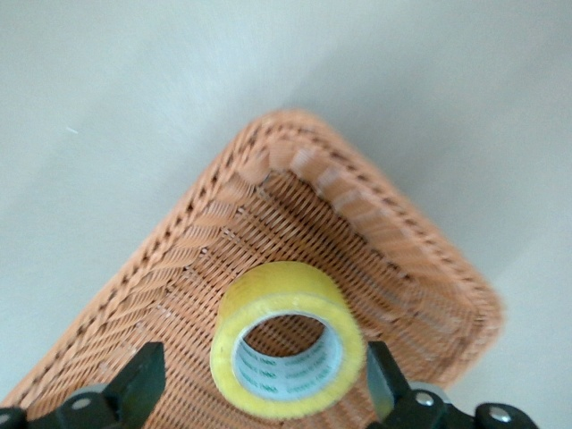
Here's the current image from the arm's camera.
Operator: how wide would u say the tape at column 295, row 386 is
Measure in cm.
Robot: 10.6 centimetres
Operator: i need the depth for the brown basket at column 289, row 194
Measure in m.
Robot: 0.263 metres
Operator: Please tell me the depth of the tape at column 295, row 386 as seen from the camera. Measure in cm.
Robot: 27.3 centimetres
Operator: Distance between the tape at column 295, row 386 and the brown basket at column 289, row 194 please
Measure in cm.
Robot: 15.2 centimetres
